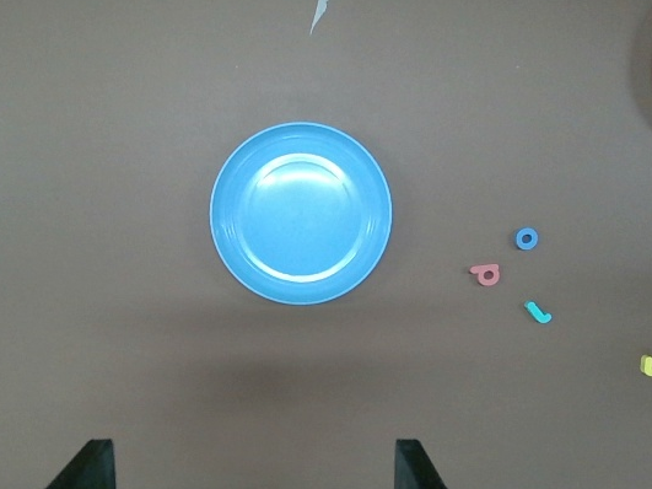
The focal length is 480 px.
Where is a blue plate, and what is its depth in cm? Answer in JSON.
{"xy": [301, 213], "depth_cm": 53.5}
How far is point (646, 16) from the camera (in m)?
0.508
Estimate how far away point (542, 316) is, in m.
0.549
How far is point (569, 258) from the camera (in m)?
0.544
